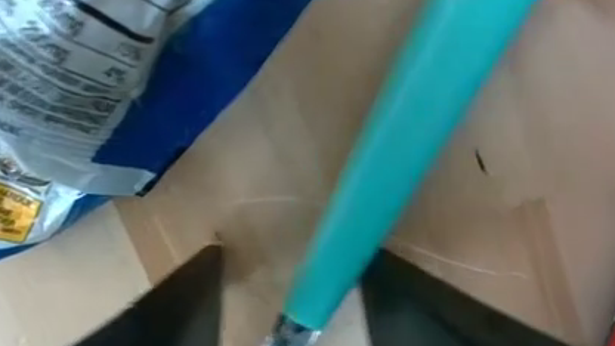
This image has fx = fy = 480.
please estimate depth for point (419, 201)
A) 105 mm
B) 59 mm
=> A)
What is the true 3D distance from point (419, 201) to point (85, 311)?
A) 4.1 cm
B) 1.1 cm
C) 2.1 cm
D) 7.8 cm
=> D)
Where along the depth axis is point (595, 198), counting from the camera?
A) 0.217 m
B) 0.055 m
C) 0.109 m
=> C)
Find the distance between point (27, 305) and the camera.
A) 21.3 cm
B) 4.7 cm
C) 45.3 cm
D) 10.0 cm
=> D)
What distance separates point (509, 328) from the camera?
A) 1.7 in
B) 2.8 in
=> B)
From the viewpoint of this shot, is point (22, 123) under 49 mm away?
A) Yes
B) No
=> B)
